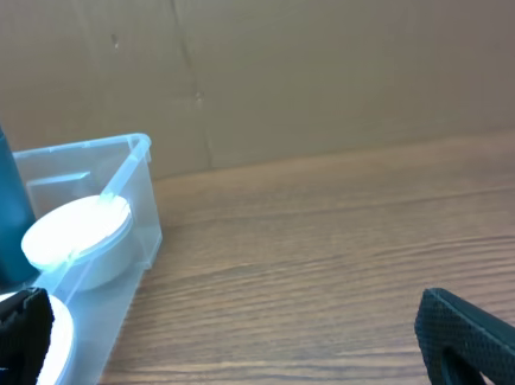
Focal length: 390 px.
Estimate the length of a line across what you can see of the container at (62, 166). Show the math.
Real size ≈ 12.6 cm
Edges: (42, 269), (157, 252)
Apparent size = √((157 - 42)² + (269 - 252)²) = 116 px
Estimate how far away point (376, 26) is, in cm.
54.1
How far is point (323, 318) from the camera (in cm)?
34.1
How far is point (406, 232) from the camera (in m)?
0.419
